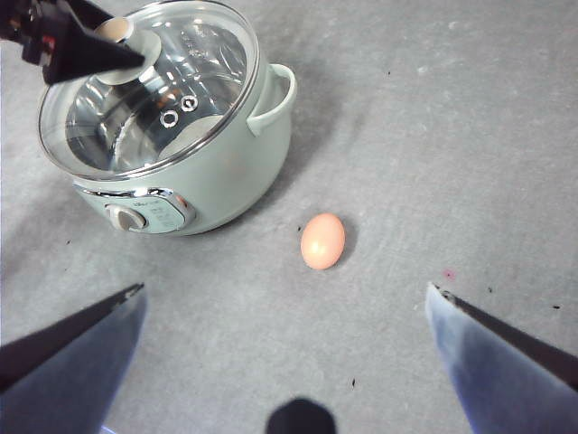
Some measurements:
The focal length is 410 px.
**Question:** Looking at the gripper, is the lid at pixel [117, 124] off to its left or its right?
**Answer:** left

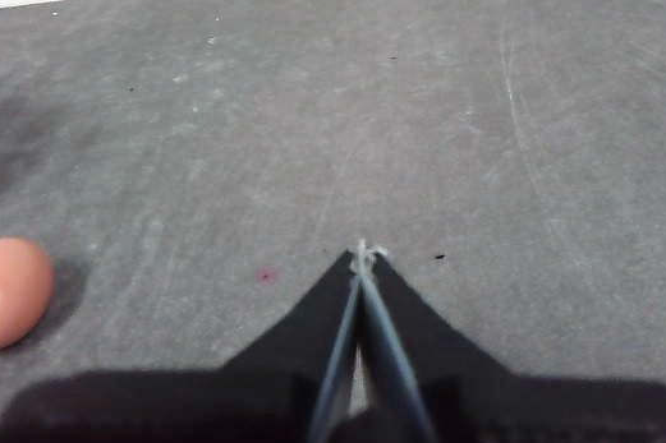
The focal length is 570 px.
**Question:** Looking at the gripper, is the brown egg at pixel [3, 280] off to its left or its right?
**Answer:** left

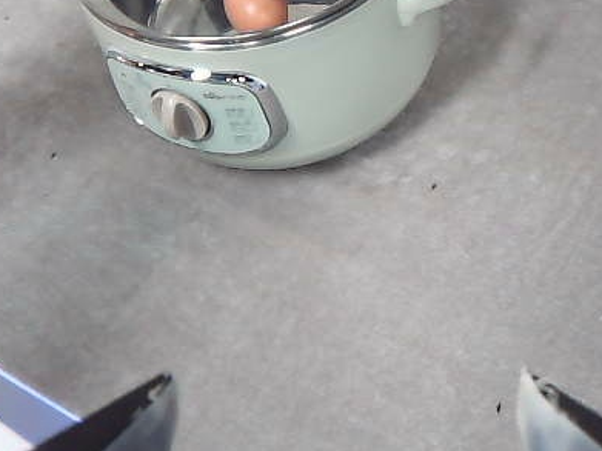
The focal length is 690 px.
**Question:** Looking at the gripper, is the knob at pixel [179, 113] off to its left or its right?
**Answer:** left

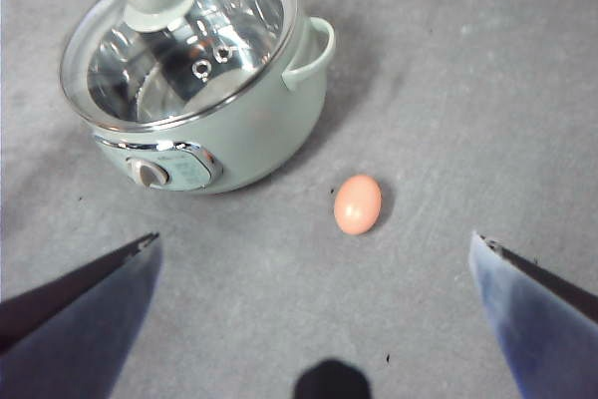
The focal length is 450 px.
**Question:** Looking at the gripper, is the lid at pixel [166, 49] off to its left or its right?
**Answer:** left

